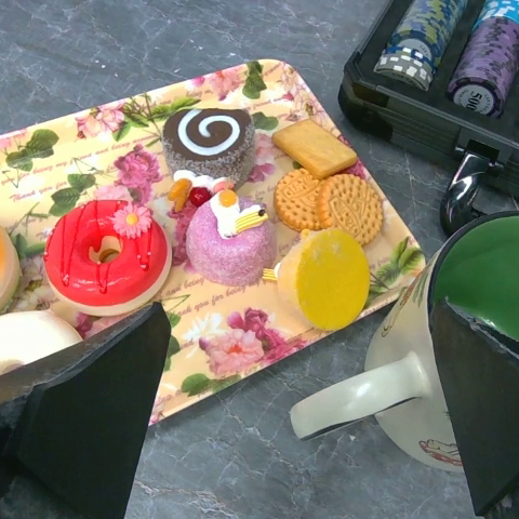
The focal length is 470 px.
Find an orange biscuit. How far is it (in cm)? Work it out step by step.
Position in the image: (348, 200)
Opposite edges: (317, 189), (382, 222)
Apparent size = √((382 - 317)² + (222 - 189)²) = 73 px
True size ≈ 4.6 cm
Depth = focal length · true size / apparent size = 470 · 4.6 / 73 = 29.6 cm
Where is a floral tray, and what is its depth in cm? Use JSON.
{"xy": [17, 177], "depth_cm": 30.4}
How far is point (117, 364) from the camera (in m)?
0.11
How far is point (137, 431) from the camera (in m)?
0.12
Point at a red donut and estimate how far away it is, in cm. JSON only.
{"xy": [106, 254], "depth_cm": 27.0}
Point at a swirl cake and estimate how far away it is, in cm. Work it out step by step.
Position in the image: (209, 135)
Opposite edges: (163, 147), (254, 147)
Apparent size = 254 - 163 = 91 px
True size ≈ 5.6 cm
Depth = focal length · true size / apparent size = 470 · 5.6 / 91 = 28.9 cm
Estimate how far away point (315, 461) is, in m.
0.25
